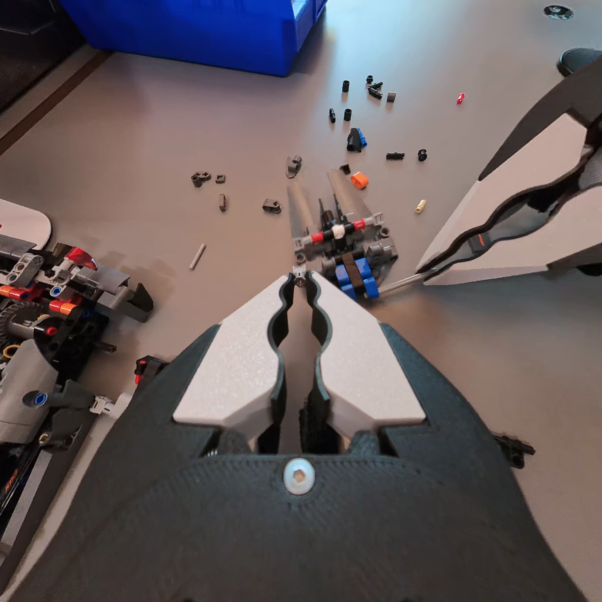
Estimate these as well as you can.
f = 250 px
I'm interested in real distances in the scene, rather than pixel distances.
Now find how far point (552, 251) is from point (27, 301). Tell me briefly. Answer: Looks like 12.5 in.
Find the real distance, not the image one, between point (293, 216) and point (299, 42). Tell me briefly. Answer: Approximately 7.9 in.
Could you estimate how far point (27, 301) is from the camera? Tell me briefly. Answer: The depth is 6.7 in.
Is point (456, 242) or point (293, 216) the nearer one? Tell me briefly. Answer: Closer: point (456, 242)
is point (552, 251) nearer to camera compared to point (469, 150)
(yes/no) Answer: Yes.
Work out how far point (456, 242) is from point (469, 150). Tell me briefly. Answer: Straight line: 6.0 in.
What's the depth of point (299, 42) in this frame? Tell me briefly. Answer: Somewhere near 10.3 in.
